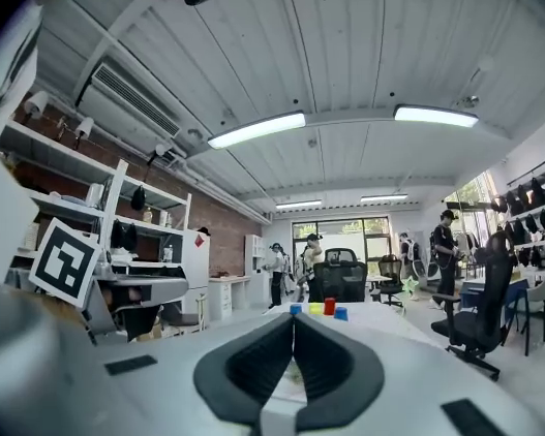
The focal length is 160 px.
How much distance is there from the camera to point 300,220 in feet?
15.945

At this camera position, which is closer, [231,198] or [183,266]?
[183,266]

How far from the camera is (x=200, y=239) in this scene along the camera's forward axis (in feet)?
7.679

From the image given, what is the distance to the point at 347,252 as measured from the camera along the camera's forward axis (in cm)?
126.9

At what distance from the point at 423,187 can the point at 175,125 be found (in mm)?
5102

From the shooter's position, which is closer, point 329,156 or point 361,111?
point 361,111

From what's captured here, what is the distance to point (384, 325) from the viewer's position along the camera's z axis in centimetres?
41.5

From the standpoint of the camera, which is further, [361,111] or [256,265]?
[256,265]

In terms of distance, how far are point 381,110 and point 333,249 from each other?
1.885 meters

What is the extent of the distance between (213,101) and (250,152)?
1.095 m

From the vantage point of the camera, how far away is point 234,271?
3989 millimetres

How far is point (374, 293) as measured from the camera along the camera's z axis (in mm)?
1214

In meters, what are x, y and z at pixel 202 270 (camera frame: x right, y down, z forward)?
(-1.116, 0.790, 2.292)

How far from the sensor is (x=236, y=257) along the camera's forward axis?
4.154 metres

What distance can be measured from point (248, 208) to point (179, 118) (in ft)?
8.745

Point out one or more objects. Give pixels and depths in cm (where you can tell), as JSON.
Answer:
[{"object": "red cup", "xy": [330, 304], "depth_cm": 64.9}, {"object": "black office chair", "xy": [483, 309]}]

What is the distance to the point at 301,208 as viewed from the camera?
476.6cm

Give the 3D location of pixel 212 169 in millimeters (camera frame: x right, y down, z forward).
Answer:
(-1260, -1012, 3204)
